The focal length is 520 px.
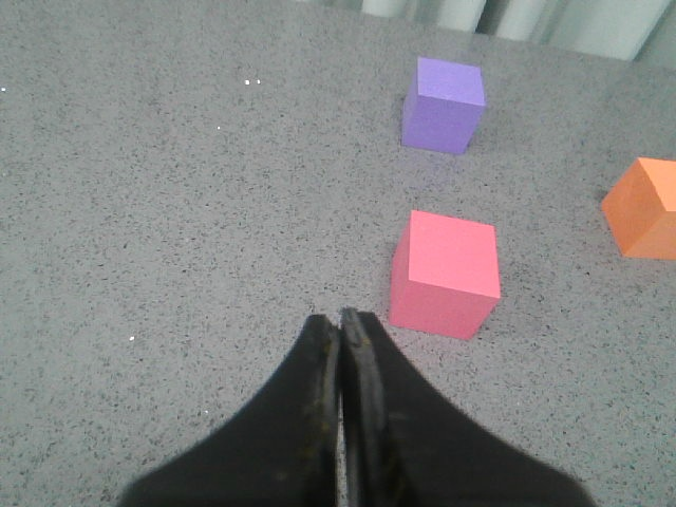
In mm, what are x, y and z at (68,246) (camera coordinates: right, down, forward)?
(-195, 12, 375)

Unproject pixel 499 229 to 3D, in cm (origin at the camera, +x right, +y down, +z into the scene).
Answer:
(13.8, 0.0, 44.7)

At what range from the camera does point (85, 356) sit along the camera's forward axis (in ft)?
1.074

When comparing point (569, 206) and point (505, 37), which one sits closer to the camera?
point (569, 206)

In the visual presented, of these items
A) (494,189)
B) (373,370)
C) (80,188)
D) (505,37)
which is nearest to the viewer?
(373,370)

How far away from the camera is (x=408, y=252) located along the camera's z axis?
34.7cm

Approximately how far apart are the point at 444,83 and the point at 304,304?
240 millimetres

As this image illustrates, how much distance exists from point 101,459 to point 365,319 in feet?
0.822

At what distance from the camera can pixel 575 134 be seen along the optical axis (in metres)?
0.546

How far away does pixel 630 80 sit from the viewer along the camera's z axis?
63.0 centimetres

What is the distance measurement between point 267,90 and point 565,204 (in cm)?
30.6

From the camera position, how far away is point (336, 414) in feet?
0.317

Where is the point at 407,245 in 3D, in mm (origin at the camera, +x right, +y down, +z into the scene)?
(46, 11, 352)

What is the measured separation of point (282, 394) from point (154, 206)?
1.166 ft

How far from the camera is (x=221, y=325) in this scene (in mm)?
354

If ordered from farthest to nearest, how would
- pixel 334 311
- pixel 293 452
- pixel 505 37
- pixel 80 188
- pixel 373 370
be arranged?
pixel 505 37 > pixel 80 188 > pixel 334 311 > pixel 373 370 > pixel 293 452

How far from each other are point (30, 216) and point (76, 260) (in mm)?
57

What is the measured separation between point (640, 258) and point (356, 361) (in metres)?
0.434

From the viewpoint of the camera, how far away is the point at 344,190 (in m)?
0.449

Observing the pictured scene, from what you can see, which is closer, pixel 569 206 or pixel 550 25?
pixel 569 206

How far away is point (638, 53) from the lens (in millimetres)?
679

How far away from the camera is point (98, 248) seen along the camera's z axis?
0.378m

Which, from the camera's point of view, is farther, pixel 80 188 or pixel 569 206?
pixel 569 206
